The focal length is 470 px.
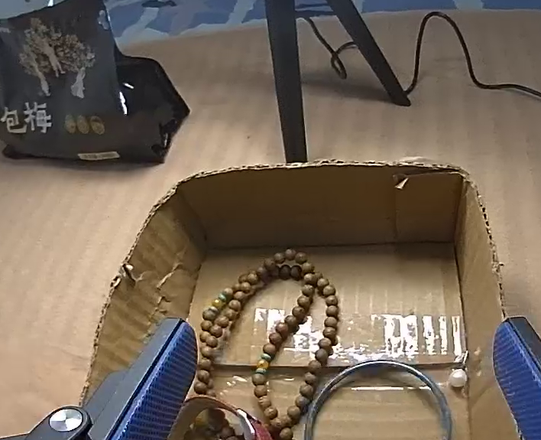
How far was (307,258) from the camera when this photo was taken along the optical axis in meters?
0.277

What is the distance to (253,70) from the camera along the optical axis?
0.440m

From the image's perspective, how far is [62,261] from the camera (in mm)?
341

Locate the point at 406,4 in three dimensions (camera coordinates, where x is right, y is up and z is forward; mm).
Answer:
(150, 247, 483)

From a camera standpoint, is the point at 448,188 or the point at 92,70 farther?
the point at 92,70

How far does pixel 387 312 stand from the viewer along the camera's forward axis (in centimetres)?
24.2

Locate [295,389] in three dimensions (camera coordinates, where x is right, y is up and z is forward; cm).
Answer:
(1.1, -8.7, 23.0)

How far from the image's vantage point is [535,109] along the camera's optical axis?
320mm

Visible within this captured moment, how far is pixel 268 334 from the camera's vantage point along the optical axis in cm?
25.1

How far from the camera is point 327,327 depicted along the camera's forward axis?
241 millimetres

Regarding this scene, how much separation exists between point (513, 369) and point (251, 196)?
188mm

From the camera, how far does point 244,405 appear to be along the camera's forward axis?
0.230 m

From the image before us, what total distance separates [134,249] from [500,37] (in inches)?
15.04

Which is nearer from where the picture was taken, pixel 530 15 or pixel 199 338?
pixel 199 338

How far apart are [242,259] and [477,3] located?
0.407 m

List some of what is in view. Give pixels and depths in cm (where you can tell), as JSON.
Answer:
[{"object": "ring light tripod", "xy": [290, 34]}, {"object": "blue-tinted bangle", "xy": [377, 436]}, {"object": "brown wooden bead necklace", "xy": [277, 340]}, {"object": "cardboard box", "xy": [481, 225], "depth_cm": 19.9}, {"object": "single pearl", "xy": [458, 380], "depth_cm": 20.8}, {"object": "dark snack bag", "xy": [56, 79], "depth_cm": 36.2}]

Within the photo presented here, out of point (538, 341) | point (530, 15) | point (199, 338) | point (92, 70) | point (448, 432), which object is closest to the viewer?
point (538, 341)

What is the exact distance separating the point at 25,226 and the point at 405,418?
344 millimetres
